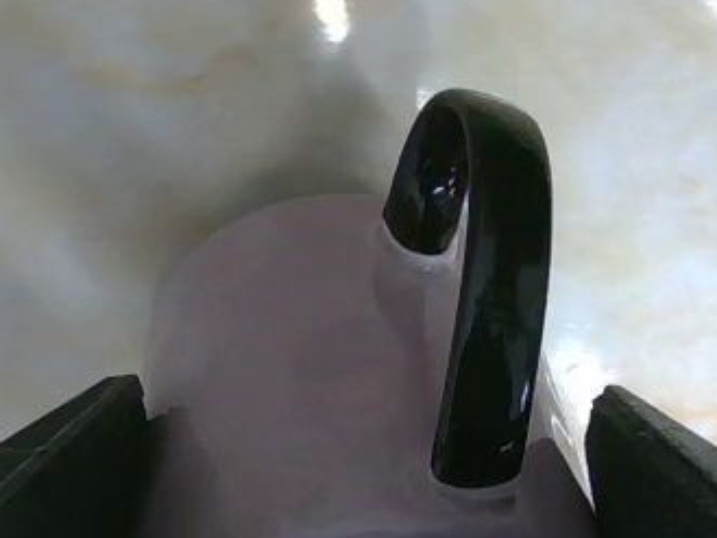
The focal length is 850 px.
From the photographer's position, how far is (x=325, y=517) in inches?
4.30

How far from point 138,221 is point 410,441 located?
9.8cm

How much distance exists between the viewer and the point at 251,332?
14.1cm

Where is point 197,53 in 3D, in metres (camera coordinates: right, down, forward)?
(-0.033, -0.044, 0.175)

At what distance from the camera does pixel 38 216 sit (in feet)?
0.60

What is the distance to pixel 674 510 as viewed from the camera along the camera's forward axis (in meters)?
0.09

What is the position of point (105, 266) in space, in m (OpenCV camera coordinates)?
(-0.057, 0.000, 0.192)

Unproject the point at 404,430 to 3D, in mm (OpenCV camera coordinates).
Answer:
(6, 22, 117)

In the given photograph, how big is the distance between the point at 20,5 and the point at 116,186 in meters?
0.04

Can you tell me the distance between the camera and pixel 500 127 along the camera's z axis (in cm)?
10.4

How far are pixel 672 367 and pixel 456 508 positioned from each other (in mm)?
136

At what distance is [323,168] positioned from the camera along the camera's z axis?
0.621ft

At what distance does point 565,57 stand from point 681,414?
0.356ft

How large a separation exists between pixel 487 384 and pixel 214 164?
0.10m

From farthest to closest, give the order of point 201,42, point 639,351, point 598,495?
point 639,351
point 201,42
point 598,495

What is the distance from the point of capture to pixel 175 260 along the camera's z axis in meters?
0.19

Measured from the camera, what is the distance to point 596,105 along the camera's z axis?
0.633ft

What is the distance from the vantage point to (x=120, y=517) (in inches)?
3.51

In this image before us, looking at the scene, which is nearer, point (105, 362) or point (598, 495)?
point (598, 495)

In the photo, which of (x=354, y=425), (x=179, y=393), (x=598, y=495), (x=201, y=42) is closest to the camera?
(x=598, y=495)

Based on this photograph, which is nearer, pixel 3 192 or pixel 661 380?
pixel 3 192

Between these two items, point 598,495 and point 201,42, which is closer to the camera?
point 598,495
